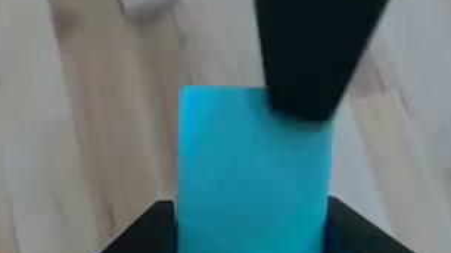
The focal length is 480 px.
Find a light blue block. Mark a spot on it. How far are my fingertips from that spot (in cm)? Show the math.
Where the fingertips would meet: pixel (230, 223), depth ≈ 10.9 cm
Light blue block: pixel (255, 158), depth ≈ 9.2 cm
Forward = object depth - fingertip depth = 9.2 - 10.9 = -1.7 cm
Right of the fingertips ≈ 0.3 cm
Down from the fingertips ≈ -1.5 cm
Distance = √(forward² + right² + down²) = √((-1.7)² + 0.3² + (-1.5)²) = 2.3 cm
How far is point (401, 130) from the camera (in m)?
0.315
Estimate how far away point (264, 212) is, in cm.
9.2
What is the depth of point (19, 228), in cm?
26.9
